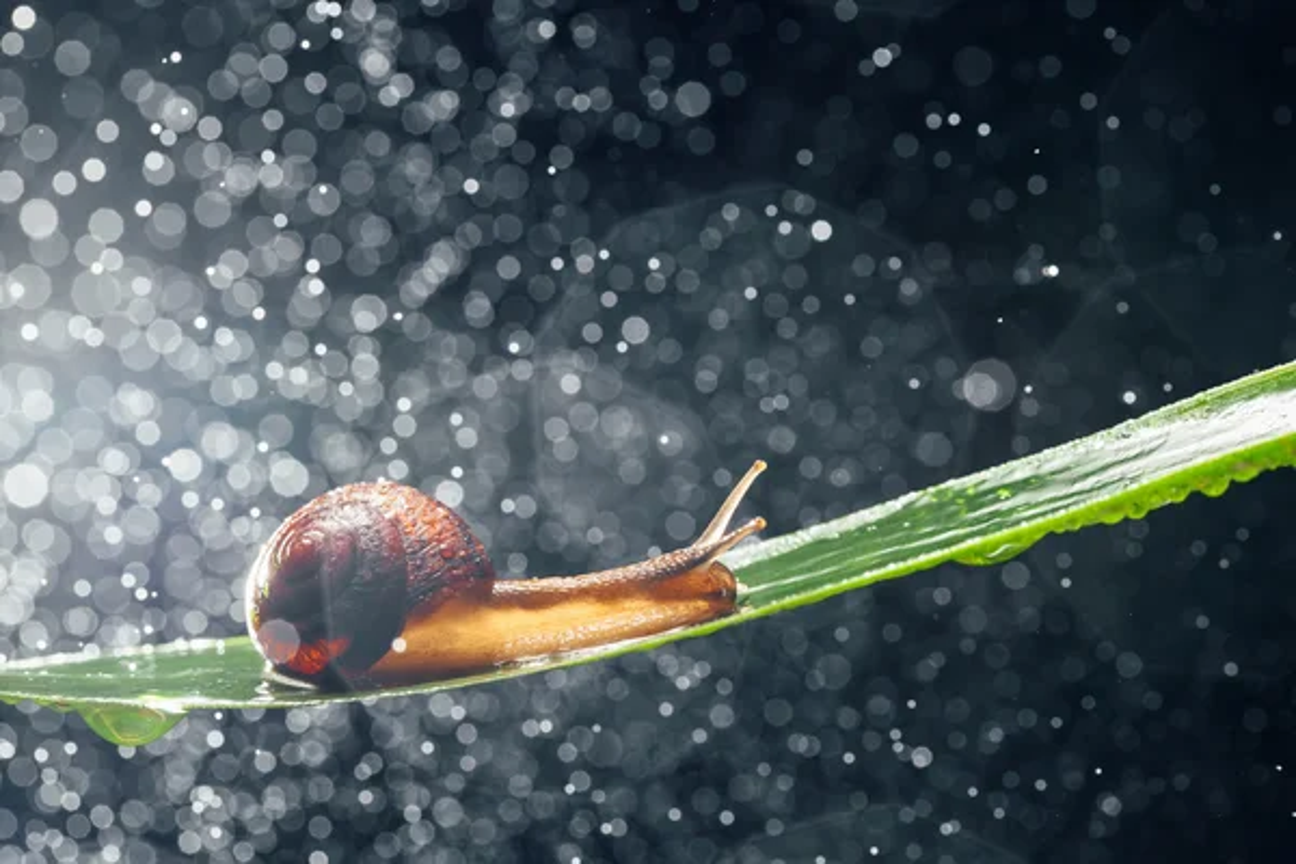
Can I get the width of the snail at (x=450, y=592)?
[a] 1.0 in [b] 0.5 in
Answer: [b]
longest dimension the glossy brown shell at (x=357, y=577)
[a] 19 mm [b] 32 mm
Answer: [a]
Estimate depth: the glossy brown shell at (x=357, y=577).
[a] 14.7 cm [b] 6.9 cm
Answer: [a]
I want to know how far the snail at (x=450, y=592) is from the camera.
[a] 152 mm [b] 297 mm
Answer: [a]
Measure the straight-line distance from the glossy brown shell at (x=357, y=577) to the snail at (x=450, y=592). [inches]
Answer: 0.3 in.
